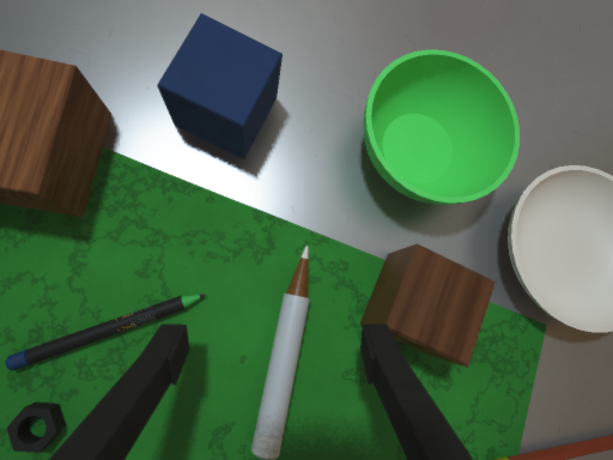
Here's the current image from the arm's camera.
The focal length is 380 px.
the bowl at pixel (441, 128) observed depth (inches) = 10
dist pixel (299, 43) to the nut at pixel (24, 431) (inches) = 10
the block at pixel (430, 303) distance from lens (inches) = 7
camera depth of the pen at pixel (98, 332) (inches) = 8
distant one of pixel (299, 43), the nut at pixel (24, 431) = pixel (299, 43)
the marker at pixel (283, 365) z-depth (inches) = 8
